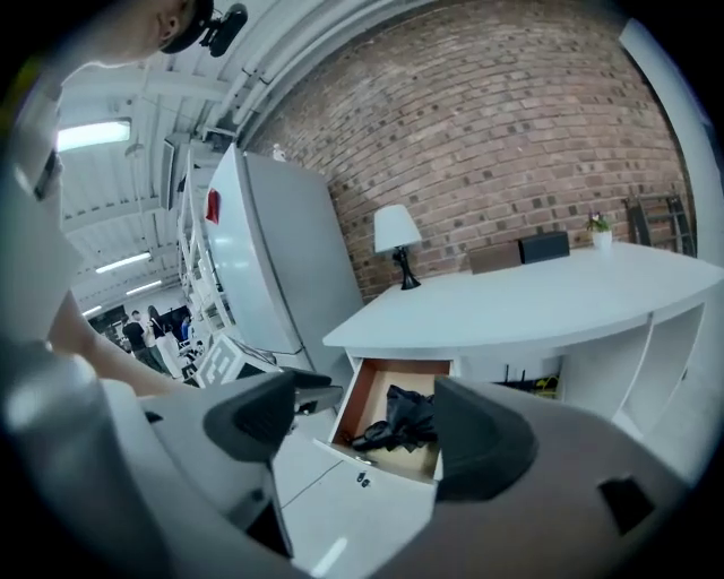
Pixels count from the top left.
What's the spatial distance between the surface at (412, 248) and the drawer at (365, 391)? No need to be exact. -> roughly 702 millimetres
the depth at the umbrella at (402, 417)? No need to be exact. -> roughly 347 millimetres
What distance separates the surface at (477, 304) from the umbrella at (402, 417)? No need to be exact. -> roughly 342 millimetres
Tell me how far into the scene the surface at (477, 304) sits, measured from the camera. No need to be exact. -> roughly 398 millimetres
